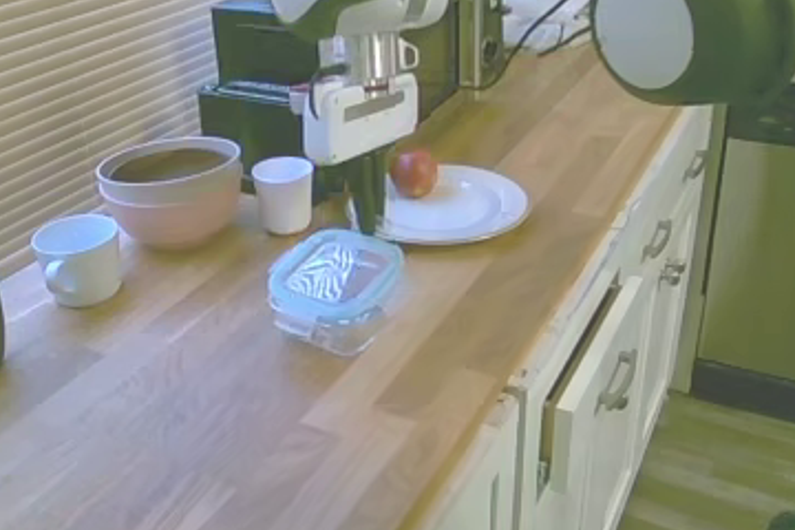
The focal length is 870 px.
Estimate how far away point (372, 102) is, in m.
0.942
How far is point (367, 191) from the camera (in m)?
0.968
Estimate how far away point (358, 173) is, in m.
0.963
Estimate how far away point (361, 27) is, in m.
0.808
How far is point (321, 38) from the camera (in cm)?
79.9
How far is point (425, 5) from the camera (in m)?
0.819
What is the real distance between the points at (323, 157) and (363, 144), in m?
0.062
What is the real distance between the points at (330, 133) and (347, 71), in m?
0.077
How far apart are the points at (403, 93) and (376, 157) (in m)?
0.088
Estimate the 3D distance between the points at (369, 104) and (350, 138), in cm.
5.7
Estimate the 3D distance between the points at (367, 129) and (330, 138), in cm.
7.2
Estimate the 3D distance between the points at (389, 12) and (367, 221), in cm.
26.5
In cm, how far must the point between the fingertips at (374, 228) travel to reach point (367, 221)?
1.4
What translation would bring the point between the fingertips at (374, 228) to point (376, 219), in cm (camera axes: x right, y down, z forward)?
0.2, -1.0, -1.7
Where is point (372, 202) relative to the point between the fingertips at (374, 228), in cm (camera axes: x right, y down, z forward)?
-0.4, -2.9, -2.5
